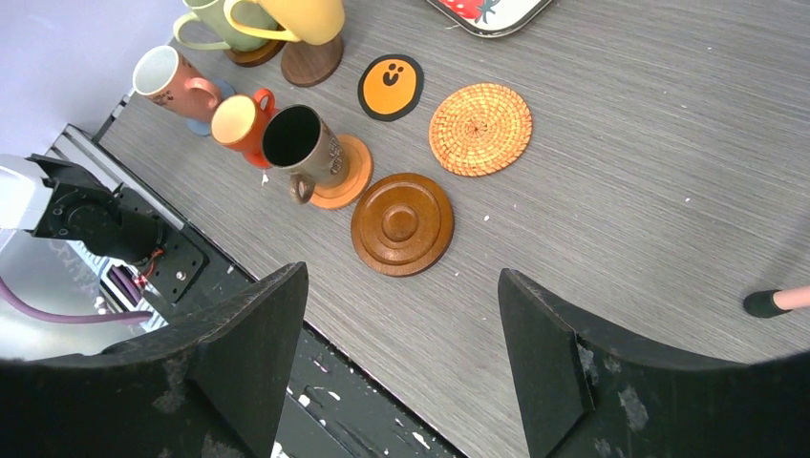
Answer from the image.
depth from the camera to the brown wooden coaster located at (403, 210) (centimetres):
42.7
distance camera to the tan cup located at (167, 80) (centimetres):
48.9
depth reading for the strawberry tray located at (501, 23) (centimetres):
45.7
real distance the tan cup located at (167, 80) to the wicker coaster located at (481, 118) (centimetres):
37.4
